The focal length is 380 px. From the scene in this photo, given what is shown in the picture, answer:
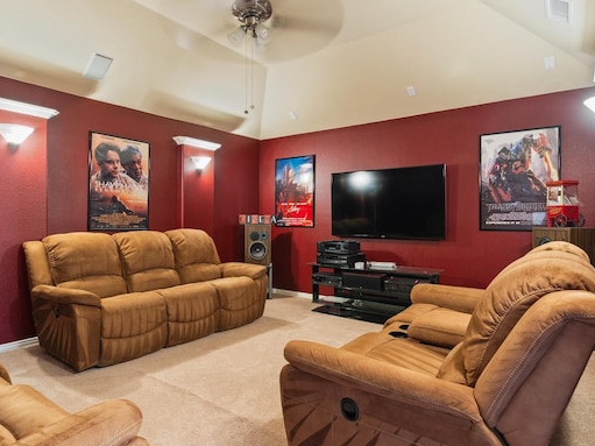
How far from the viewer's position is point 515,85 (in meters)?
4.34

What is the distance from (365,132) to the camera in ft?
18.2

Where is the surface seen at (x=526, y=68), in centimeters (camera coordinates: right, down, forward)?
(238, -162, 411)

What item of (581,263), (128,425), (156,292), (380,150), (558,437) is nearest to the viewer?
(128,425)

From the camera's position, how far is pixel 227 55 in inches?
184

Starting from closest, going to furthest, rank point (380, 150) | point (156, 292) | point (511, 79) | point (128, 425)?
point (128, 425) < point (156, 292) < point (511, 79) < point (380, 150)

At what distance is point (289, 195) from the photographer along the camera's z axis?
628cm

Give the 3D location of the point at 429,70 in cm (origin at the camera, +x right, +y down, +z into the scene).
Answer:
(150, -176, 447)

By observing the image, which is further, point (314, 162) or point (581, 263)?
point (314, 162)

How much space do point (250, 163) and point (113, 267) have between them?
127 inches

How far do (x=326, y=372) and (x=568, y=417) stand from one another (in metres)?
1.97

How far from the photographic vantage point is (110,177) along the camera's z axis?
172 inches

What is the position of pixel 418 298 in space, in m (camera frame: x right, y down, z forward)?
(0.96, 0.61, 3.09)

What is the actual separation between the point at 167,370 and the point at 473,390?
245 centimetres

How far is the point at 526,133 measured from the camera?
14.4ft

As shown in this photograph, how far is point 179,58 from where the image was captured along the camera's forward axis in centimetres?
438

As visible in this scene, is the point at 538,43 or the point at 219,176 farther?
the point at 219,176

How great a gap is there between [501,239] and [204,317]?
11.4 feet

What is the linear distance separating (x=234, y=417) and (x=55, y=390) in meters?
1.38

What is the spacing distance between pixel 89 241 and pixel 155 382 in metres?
1.69

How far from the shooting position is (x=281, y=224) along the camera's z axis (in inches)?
251

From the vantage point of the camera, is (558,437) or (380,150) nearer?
(558,437)

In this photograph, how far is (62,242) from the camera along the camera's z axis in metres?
3.51
